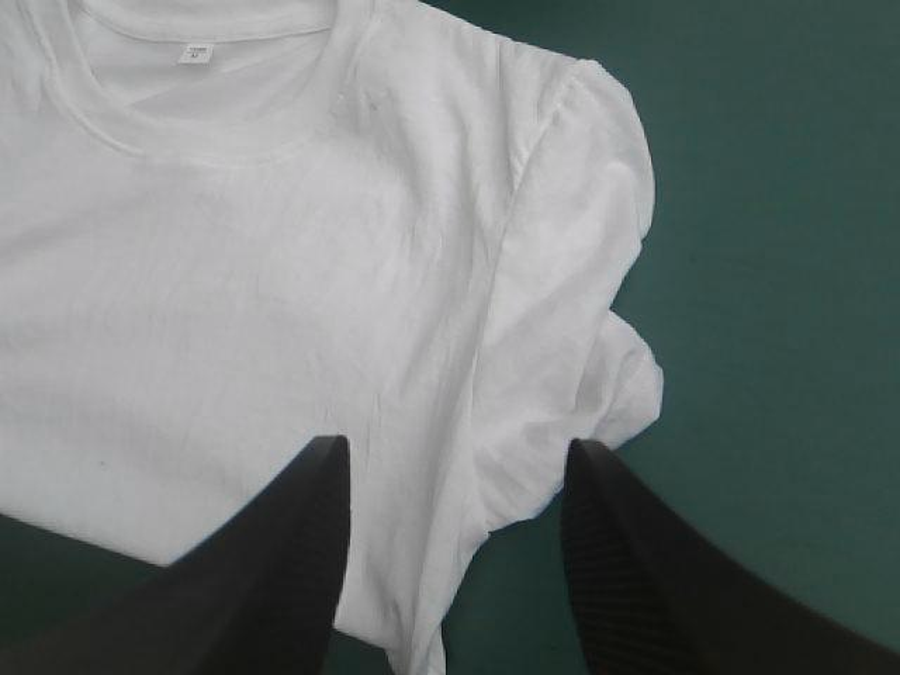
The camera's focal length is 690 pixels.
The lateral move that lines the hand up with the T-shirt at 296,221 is 7.7 centimetres to the left.
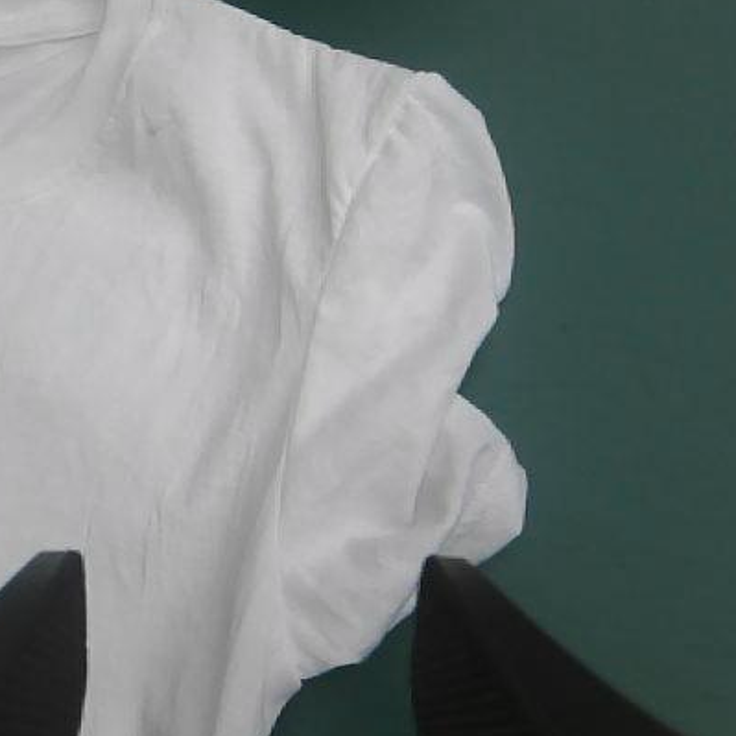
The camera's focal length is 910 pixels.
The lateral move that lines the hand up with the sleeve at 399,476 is 5.1 centimetres to the right.
